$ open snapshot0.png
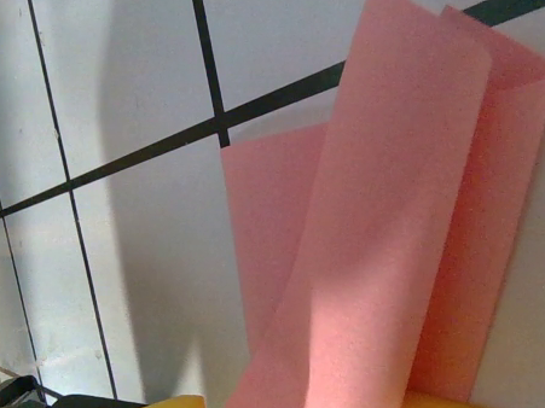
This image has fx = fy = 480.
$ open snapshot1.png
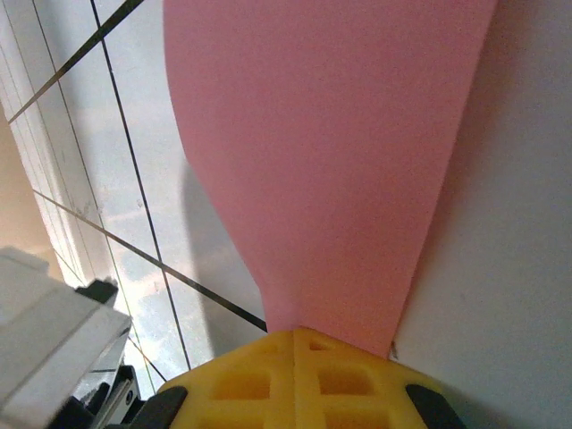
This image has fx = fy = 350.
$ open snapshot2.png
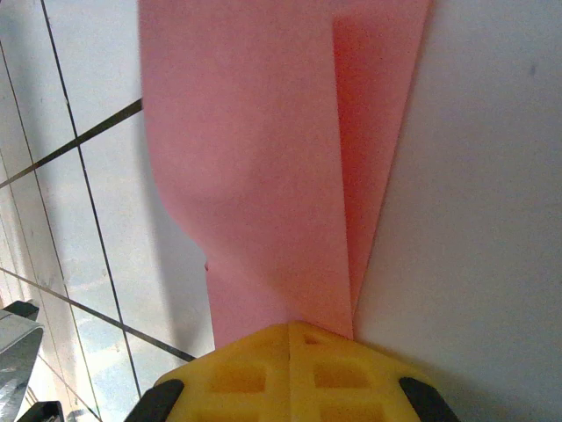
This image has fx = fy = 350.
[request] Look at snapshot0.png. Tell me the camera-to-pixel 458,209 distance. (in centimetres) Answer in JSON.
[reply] {"result_cm": 7.6}
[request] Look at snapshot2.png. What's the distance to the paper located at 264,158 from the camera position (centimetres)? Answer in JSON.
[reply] {"result_cm": 8.4}
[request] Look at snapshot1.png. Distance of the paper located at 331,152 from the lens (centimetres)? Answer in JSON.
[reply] {"result_cm": 6.6}
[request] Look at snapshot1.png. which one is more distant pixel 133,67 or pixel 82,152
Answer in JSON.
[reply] {"result": "pixel 82,152"}
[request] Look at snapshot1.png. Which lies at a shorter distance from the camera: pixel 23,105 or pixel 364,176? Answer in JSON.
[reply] {"result": "pixel 364,176"}
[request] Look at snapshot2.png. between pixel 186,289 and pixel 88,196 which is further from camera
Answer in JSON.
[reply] {"result": "pixel 88,196"}
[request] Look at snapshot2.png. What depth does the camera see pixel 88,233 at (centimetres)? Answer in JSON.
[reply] {"result_cm": 19.4}
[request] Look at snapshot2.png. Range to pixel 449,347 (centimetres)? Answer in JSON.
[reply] {"result_cm": 6.6}
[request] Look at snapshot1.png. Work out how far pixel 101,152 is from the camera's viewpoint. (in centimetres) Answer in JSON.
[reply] {"result_cm": 18.6}
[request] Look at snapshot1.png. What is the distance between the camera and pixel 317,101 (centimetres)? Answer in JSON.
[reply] {"result_cm": 6.5}
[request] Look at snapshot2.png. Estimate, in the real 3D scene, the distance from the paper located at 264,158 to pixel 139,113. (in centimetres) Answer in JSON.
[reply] {"result_cm": 6.7}
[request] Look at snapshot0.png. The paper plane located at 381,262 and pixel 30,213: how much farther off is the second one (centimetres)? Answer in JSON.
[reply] {"result_cm": 14.8}
